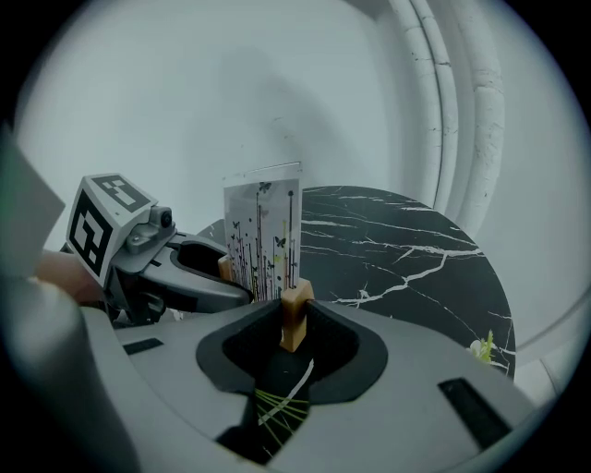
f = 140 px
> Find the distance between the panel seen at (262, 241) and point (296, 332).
approx 86 millimeters
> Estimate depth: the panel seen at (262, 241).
Close to 118 millimeters.
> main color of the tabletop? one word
Black
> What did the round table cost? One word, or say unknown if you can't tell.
Unknown
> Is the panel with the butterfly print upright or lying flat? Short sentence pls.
The butterfly-print panel is upright.
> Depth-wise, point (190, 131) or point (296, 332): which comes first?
Going with point (296, 332).
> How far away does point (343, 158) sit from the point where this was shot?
Estimated at 530 millimeters.
